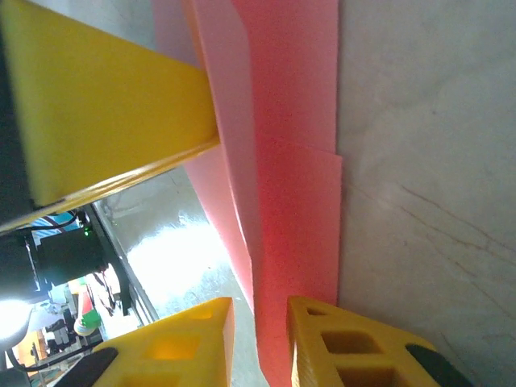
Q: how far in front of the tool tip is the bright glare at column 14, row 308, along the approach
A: 18 centimeters.
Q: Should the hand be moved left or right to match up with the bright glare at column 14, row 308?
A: Left.
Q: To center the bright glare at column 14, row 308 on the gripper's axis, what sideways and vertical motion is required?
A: Left: 26 centimeters; down: 19 centimeters.
